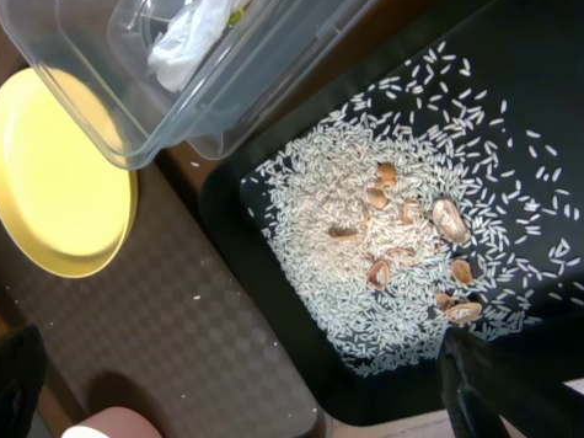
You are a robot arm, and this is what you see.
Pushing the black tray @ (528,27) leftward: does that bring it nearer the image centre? Yes.
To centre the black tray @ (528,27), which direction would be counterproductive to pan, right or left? Left.
